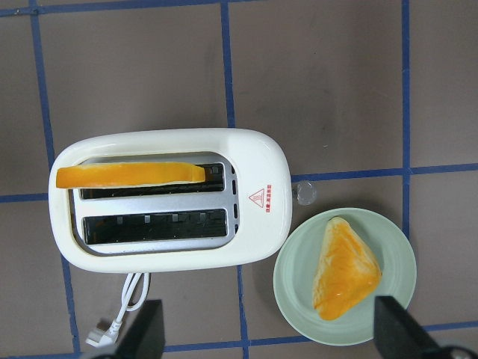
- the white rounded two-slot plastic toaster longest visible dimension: 217 mm
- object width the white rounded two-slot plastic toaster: 127 mm
